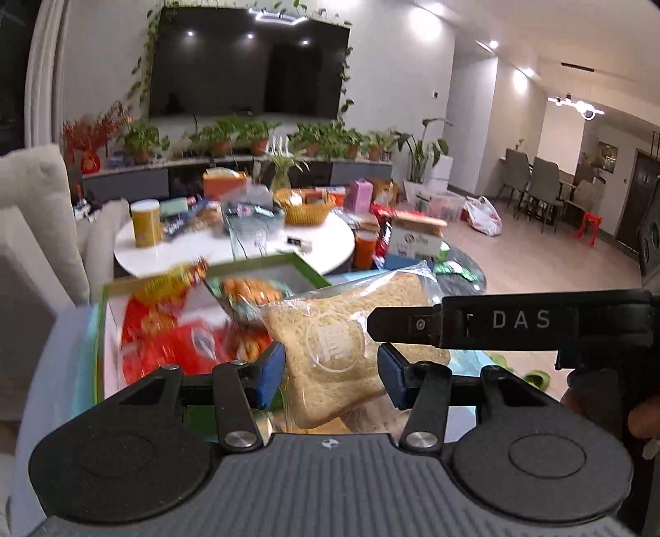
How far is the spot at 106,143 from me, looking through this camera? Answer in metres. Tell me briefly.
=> 1.62m from the camera.
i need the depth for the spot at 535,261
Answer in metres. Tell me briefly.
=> It's 2.24m away.
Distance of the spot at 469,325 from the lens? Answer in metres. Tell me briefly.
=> 0.09m from the camera.
